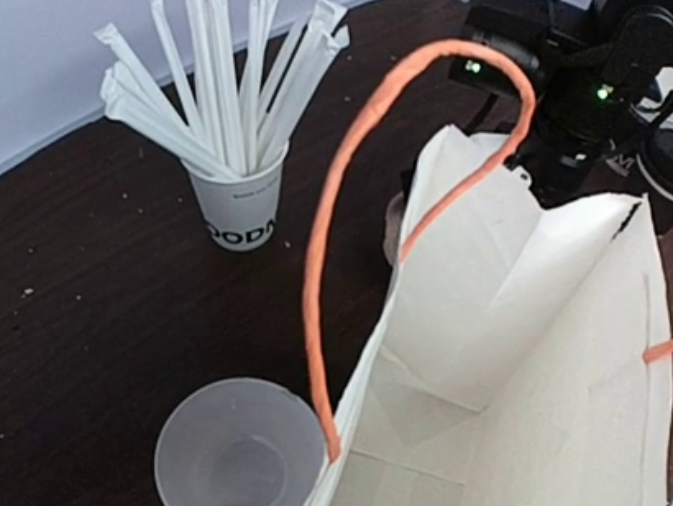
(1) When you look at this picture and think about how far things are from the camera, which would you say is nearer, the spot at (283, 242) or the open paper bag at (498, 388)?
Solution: the open paper bag at (498, 388)
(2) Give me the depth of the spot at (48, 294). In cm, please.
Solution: 46.3 cm
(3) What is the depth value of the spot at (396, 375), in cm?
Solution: 42.1 cm
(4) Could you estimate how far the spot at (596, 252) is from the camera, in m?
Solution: 0.244 m
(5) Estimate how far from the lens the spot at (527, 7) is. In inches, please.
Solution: 12.4 in
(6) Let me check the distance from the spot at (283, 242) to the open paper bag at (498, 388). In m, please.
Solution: 0.240 m
